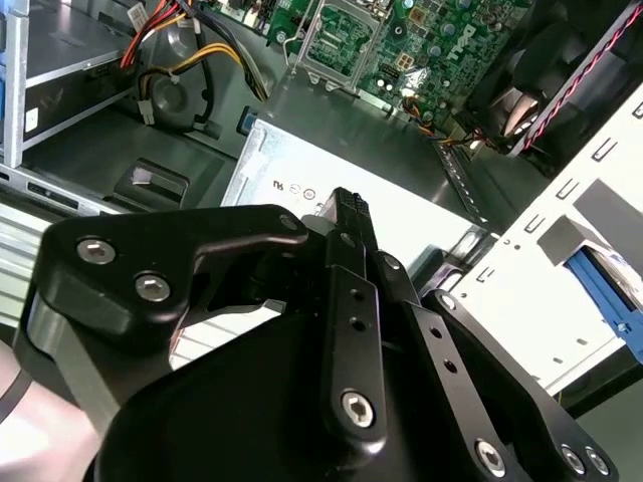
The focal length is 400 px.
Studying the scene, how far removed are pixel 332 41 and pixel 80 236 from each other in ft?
0.882

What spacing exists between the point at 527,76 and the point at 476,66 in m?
0.102

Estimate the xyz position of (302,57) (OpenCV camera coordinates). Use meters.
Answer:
(-0.013, -0.133, 0.290)

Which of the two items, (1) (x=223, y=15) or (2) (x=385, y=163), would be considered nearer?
(2) (x=385, y=163)

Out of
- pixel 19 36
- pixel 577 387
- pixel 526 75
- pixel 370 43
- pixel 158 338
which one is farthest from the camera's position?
pixel 577 387

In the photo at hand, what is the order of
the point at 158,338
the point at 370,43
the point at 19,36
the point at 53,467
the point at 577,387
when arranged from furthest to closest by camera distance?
1. the point at 577,387
2. the point at 53,467
3. the point at 370,43
4. the point at 19,36
5. the point at 158,338

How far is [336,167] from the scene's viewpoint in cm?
20.5

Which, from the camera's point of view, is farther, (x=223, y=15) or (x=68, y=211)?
(x=223, y=15)

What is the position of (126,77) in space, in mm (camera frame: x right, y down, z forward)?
(-148, -123, 300)

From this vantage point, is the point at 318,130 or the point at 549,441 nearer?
the point at 549,441

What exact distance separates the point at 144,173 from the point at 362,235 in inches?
5.55

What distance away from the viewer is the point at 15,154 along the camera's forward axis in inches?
7.97

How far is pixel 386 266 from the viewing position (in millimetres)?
122

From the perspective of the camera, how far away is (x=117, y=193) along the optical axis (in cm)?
22.1

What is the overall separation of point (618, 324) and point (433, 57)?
247mm

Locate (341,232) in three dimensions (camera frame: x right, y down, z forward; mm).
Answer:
(7, -2, 125)

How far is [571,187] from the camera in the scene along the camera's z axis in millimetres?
187

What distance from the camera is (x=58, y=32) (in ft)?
0.827

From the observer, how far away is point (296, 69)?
0.294 metres

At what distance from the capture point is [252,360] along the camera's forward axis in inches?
2.90

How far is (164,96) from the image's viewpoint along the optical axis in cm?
33.5

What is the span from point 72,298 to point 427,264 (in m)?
0.196

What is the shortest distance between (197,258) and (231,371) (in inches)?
1.06
